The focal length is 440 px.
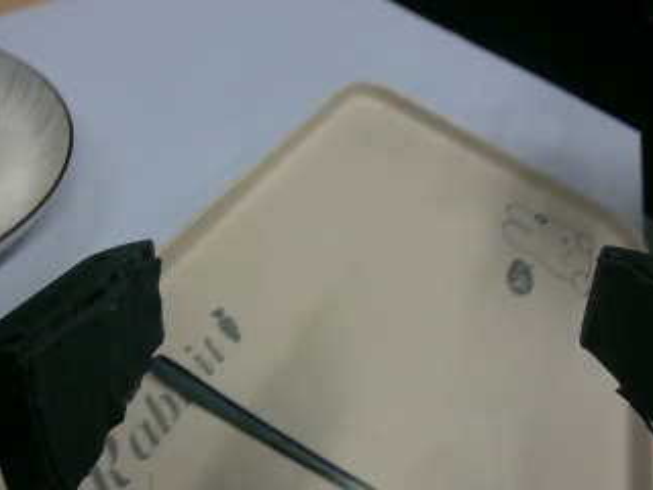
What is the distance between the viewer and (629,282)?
0.07 metres

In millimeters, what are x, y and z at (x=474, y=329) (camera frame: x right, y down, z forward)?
(85, 49, 254)

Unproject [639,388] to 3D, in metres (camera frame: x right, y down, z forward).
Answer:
(0.053, 0.025, 0.074)

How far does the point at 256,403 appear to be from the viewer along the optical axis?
0.641ft

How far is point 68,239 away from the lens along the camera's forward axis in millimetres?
222

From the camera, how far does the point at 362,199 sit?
11.67 inches

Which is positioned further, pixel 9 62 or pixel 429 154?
pixel 429 154

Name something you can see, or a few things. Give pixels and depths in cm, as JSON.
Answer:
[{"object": "handle", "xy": [245, 419], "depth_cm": 18.9}]

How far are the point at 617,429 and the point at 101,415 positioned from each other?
0.27 meters

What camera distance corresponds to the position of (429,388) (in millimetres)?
223

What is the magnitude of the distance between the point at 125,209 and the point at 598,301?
0.23 meters

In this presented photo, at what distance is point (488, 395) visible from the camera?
231mm

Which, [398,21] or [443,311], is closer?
[443,311]

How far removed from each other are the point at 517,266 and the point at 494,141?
14.4cm

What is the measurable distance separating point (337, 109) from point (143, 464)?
0.27 metres

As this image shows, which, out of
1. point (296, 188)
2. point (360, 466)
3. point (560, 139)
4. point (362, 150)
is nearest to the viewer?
point (360, 466)

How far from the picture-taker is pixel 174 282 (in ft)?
0.72

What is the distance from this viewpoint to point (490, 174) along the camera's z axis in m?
0.35
